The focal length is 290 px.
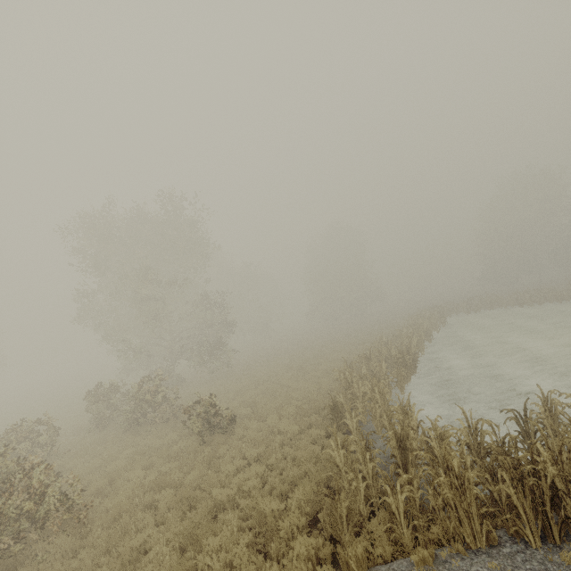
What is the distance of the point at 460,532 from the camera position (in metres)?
5.16

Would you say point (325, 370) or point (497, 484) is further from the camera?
point (325, 370)

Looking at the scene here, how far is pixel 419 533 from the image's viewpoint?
5.44 metres

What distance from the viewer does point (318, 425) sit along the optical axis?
38.8ft

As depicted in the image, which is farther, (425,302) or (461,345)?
(425,302)

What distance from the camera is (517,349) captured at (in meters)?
17.9

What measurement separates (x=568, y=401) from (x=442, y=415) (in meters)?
4.41

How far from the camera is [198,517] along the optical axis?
24.1 ft

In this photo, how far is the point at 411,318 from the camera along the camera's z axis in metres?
28.9

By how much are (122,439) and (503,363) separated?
20.7 m

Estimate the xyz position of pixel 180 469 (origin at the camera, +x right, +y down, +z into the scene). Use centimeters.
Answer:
(-385, 676, 1048)

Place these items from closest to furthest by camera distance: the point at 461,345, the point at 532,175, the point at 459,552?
the point at 459,552, the point at 461,345, the point at 532,175

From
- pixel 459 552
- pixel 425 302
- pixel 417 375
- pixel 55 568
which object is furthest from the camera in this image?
pixel 425 302

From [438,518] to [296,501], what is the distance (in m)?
3.24

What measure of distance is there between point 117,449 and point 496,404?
16695 millimetres

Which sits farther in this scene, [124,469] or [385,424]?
[124,469]

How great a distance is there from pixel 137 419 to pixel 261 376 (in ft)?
29.7

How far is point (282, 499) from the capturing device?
25.8 feet
